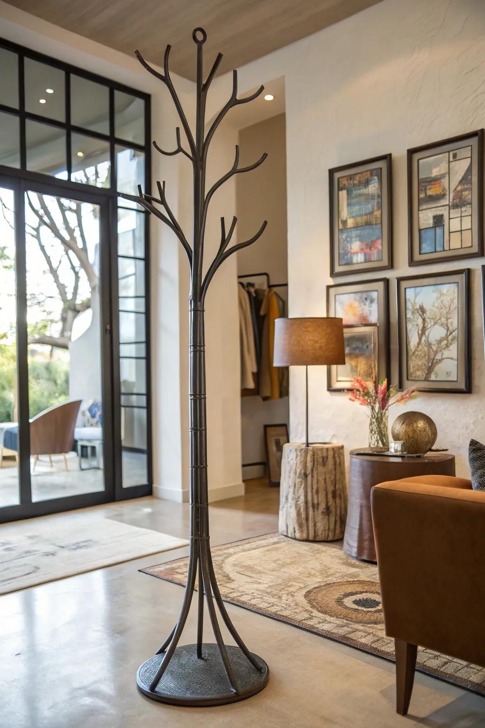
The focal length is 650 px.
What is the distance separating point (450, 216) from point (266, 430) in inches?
115

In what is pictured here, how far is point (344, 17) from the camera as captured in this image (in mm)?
4247

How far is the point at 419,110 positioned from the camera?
388 centimetres

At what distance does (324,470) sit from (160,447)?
1.85 metres

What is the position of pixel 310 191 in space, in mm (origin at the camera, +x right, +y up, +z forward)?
(465, 1173, 4461)

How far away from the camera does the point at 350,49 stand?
425 cm

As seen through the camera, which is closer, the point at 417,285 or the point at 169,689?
the point at 169,689

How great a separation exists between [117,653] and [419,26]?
3.72 m

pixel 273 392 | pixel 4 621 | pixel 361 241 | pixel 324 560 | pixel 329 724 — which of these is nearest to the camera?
pixel 329 724

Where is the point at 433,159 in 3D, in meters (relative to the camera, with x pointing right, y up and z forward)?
(1.11, 1.18, 3.79)

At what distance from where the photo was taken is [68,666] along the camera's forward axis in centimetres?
226

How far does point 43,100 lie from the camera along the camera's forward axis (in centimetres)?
467

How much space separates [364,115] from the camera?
4169 millimetres

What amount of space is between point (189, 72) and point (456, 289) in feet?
9.42

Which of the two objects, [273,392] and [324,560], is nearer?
[324,560]

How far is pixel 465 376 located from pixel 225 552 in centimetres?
165

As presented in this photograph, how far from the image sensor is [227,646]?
2.34m

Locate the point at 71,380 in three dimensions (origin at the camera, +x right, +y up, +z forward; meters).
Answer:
(-1.27, -0.12, 4.86)

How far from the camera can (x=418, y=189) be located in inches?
152

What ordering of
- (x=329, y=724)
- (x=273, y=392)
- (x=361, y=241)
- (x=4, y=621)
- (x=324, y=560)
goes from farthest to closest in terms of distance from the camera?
(x=273, y=392) → (x=361, y=241) → (x=324, y=560) → (x=4, y=621) → (x=329, y=724)

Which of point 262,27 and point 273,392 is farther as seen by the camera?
point 273,392

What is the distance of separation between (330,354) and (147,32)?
262cm

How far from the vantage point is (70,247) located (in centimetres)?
489
